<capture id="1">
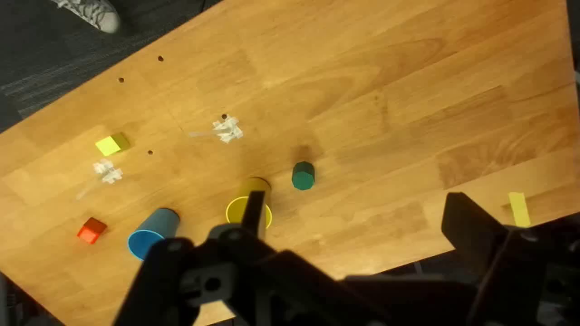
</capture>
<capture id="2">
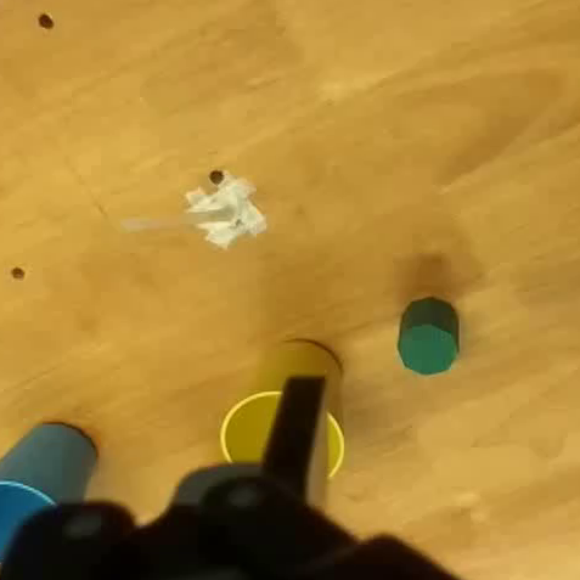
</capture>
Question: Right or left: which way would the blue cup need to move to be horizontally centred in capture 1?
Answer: right

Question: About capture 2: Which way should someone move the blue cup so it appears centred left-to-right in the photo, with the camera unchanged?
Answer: right

